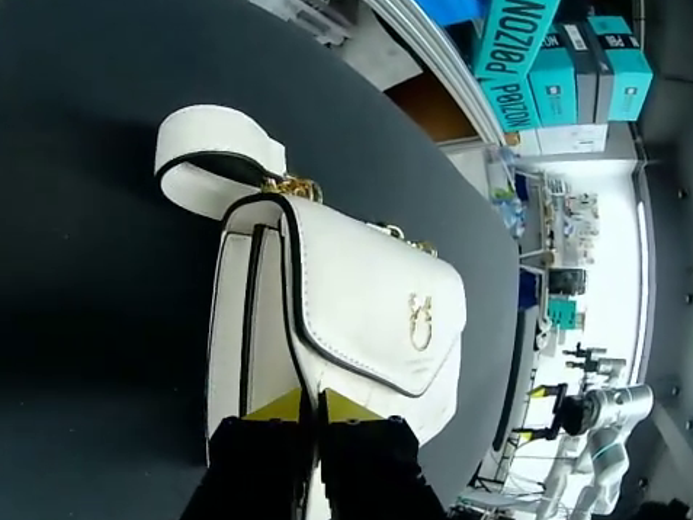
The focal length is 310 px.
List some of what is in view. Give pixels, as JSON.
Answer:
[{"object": "handbag", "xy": [343, 315]}, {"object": "white looped strap", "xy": [214, 148]}, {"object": "small gold metal clasp", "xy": [419, 321]}]

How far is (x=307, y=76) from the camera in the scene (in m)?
0.18

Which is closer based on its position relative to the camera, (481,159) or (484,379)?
(484,379)

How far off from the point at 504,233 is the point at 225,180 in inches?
28.28

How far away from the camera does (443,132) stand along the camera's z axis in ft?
3.65

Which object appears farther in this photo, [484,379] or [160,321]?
[484,379]

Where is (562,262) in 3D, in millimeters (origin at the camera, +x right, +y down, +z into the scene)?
(3829, -44, 4440)

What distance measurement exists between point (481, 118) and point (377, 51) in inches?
18.38

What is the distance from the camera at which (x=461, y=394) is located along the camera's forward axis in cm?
42.8

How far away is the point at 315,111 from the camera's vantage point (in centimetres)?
19.0

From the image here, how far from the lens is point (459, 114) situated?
1067mm

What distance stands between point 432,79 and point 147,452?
143.4 cm

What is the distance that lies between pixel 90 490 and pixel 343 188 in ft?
0.76

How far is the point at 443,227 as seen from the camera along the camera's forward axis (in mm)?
349

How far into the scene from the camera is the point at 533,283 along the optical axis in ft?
14.40

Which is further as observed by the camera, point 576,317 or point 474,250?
point 576,317

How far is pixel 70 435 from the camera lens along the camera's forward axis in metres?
0.07

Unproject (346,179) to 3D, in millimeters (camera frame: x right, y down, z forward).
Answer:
(1, -57, 211)
